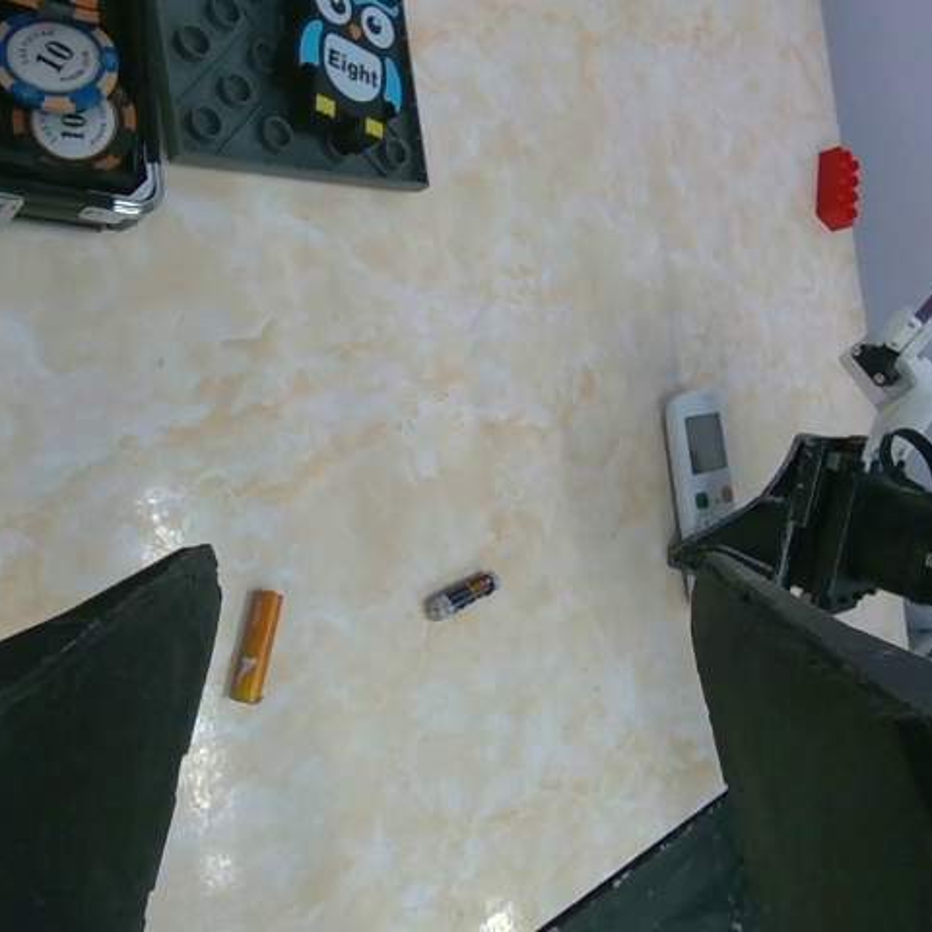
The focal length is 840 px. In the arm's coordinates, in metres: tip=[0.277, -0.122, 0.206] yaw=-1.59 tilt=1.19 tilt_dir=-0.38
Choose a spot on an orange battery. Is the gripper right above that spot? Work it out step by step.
Orange battery: pixel (270, 602)
Where the gripper would land: (85, 595)
Error right in the picture: about 0.070 m
Error up in the picture: about -0.002 m
Picture right, in the arm's axes = (cos(yaw), sin(yaw)) = (cos(-1.59), sin(-1.59)) = (-0.019, -1.000)
Picture up, in the arm's axes = (-sin(yaw), cos(yaw)) = (1.000, -0.019)
Move = error right * picture right + error up * picture up = 0.070 * (-0.019, -1.000) + (-0.002) * (1.000, -0.019) = (-0.003, -0.070) m
Goal = tip + move = (0.277, -0.122) + (-0.003, -0.070) = (0.274, -0.192) m
Distance to move = sqrt((-0.003)^2 + (-0.070)^2) = 0.070 m
Lined up (within 0.02 m)? 0.070 >= 0.02, so no
